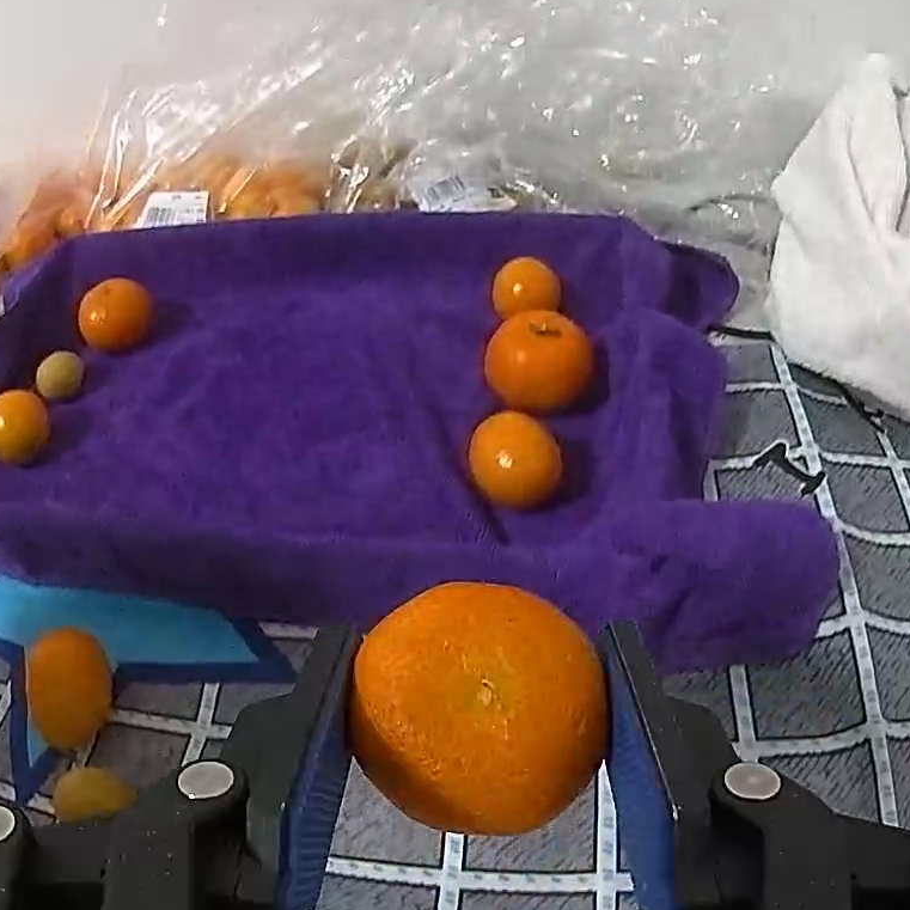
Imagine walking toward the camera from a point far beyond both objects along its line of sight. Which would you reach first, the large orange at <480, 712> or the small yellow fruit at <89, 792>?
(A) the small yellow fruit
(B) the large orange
A
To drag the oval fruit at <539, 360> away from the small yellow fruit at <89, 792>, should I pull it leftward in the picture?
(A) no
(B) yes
A
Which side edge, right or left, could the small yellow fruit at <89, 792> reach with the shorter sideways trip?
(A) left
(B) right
A
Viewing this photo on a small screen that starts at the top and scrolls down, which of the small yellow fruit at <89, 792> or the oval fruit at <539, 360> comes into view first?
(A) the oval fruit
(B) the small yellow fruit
A
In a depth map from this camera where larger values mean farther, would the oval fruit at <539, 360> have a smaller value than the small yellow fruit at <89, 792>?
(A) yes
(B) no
B
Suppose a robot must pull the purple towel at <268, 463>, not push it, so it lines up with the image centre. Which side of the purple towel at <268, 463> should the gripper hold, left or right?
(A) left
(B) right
B
